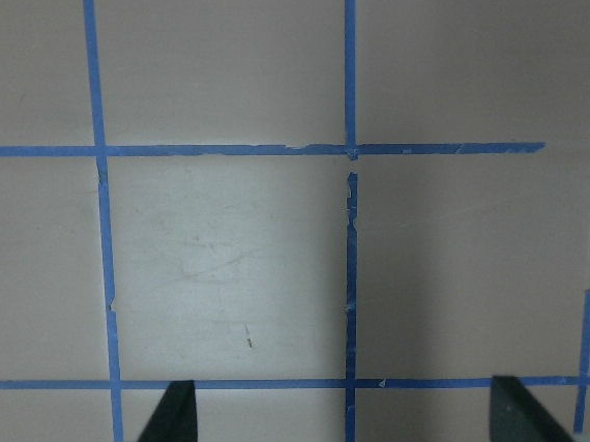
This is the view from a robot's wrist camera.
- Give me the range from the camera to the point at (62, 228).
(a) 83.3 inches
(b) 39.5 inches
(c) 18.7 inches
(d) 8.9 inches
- (c)
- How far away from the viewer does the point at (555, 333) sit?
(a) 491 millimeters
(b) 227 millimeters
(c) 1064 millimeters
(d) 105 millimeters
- (a)
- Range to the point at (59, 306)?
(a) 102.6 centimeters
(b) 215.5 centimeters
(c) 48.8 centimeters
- (c)
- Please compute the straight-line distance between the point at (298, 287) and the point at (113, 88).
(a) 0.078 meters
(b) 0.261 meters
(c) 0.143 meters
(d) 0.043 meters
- (b)
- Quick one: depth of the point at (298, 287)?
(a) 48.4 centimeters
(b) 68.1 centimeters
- (a)
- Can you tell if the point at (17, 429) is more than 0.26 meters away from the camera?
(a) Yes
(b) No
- (a)
